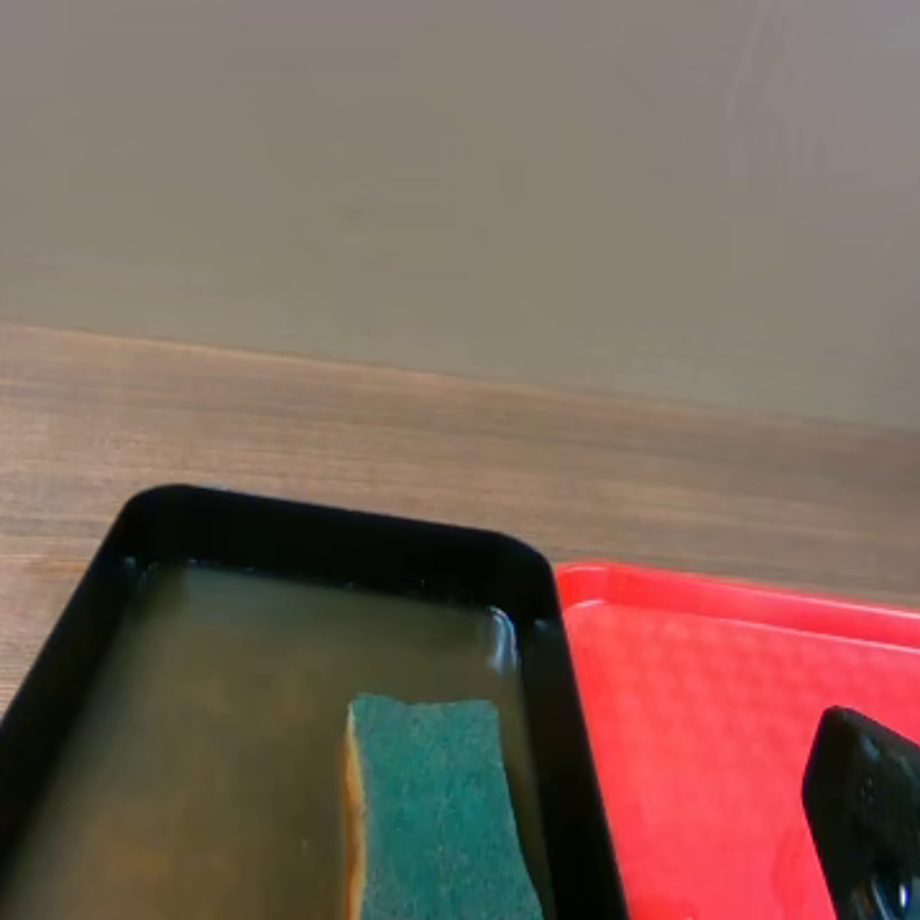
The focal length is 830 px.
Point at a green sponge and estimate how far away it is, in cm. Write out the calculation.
Pixel: (435, 859)
Endpoints: (348, 807), (512, 807)
Size in pixels = 512 - 348 = 164 px
Physical size ≈ 5.1 cm
Distance from the camera = focal length · physical size / size in pixels = 830 · 5.1 / 164 = 25.8 cm
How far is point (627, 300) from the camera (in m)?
0.62
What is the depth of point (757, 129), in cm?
55.9
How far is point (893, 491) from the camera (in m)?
0.58
